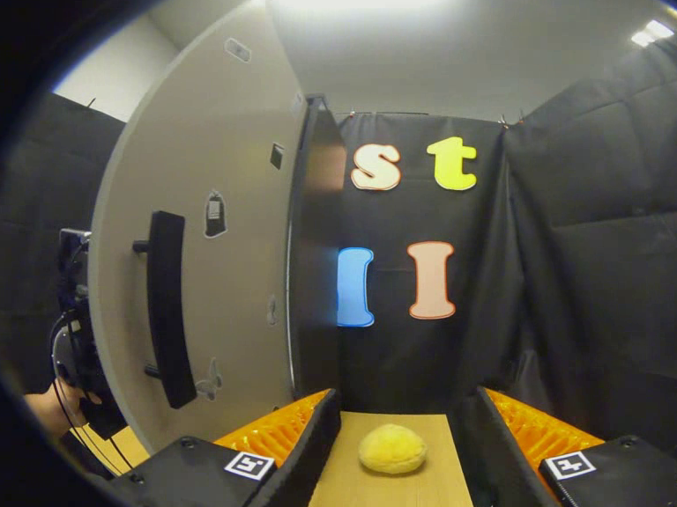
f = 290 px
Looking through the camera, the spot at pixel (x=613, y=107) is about 14.8 in away.
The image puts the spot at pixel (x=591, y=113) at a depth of 18.6 in.
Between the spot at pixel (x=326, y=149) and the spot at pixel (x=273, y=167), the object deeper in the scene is the spot at pixel (x=326, y=149).
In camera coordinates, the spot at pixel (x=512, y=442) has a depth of 2.6 in.
